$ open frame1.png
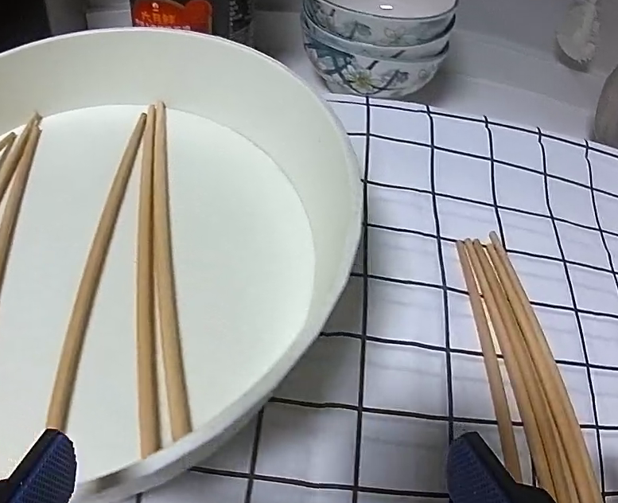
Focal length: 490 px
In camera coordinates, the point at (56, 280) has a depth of 0.220m.
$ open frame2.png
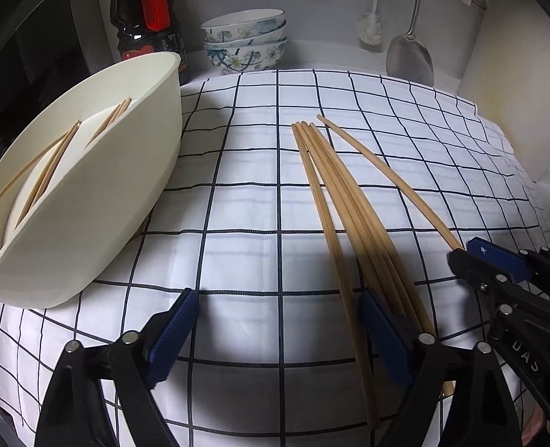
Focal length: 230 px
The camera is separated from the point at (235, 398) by 0.087m.
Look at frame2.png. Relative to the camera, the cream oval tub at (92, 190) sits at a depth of 0.080m.
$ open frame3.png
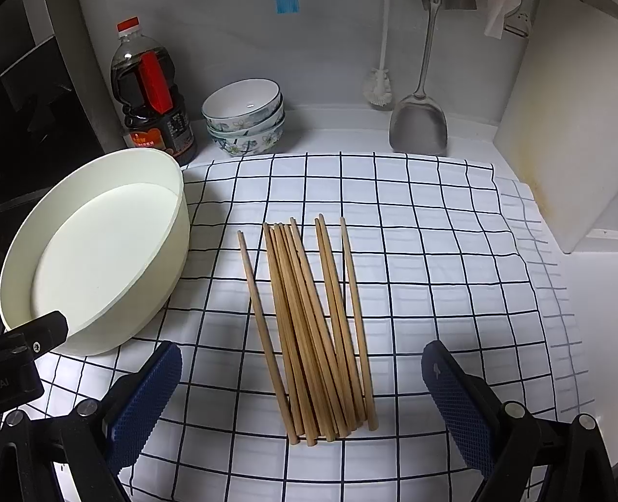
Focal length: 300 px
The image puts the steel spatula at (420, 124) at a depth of 0.389m.
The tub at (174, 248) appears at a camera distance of 0.269m.
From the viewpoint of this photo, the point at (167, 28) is 0.331m away.
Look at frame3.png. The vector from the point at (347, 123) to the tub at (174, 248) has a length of 0.367m.
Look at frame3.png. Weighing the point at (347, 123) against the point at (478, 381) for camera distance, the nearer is the point at (478, 381).
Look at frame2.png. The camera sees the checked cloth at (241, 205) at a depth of 0.152m.
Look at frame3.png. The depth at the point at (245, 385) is 0.244m.
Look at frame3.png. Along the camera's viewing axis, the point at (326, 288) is 0.302m out.
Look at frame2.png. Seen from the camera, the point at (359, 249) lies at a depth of 0.131m.
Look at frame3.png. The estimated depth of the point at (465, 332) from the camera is 0.269m.
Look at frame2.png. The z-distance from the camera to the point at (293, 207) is 0.151m.
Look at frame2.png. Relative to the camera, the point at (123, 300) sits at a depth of 0.113m.
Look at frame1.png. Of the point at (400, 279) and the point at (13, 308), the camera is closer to the point at (13, 308).
